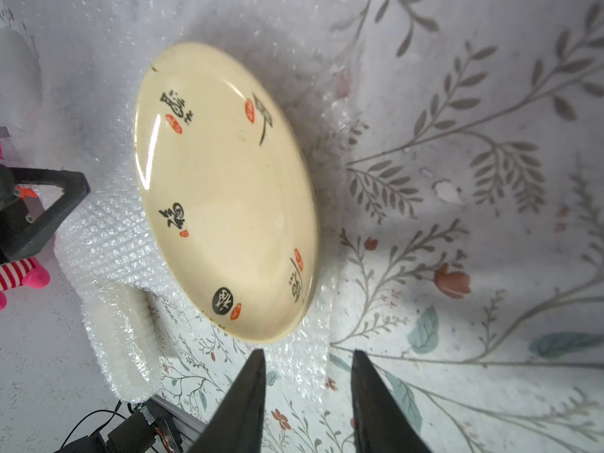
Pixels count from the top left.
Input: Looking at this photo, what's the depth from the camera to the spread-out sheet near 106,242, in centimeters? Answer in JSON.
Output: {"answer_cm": 26.6}
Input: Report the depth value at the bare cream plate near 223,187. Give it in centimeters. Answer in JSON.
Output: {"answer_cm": 14.2}
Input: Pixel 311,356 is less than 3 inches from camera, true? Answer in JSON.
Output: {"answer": false}
